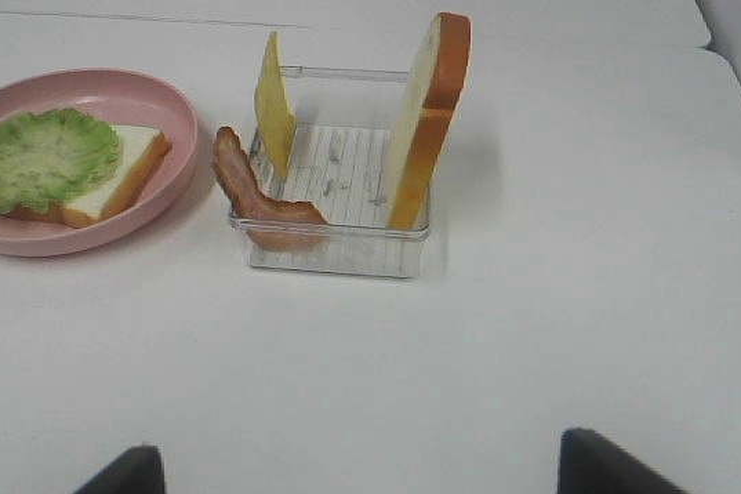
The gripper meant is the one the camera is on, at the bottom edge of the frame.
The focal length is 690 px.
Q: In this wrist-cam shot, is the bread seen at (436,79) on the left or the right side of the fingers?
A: right
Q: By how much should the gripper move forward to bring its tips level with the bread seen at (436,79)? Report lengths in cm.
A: 33.2
